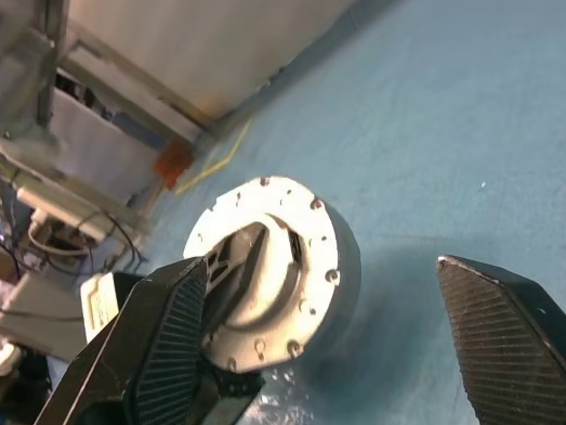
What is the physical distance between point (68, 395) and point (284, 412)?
0.221 metres

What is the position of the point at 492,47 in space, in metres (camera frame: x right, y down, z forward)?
(0.139, -0.109, 0.285)

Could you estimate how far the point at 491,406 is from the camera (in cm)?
8.0

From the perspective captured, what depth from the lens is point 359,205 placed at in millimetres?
313

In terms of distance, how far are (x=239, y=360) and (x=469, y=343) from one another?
11.6cm

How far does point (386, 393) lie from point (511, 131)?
152 mm

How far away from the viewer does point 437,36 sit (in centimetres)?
35.3

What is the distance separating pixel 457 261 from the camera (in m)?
0.097

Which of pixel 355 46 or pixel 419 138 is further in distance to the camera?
pixel 355 46

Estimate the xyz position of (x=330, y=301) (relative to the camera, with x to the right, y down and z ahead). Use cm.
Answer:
(1.9, 3.5, 16.8)

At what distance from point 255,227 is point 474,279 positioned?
11.3cm

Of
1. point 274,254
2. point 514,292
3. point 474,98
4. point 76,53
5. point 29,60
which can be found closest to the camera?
point 514,292

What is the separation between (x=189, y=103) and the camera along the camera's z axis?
90.9 centimetres

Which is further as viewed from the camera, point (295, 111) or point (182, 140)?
point (182, 140)

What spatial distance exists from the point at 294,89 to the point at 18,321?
0.456 m

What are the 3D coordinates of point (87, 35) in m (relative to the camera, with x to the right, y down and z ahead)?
(-0.383, -0.346, 0.827)

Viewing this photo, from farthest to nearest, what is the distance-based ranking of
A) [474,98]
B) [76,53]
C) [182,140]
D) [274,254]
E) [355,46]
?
[182,140] > [76,53] > [355,46] > [474,98] > [274,254]

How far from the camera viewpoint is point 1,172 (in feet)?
2.759

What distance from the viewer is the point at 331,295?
0.168 meters

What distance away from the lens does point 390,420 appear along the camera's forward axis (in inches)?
7.66

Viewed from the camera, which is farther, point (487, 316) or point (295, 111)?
point (295, 111)

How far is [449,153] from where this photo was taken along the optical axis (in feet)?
0.868
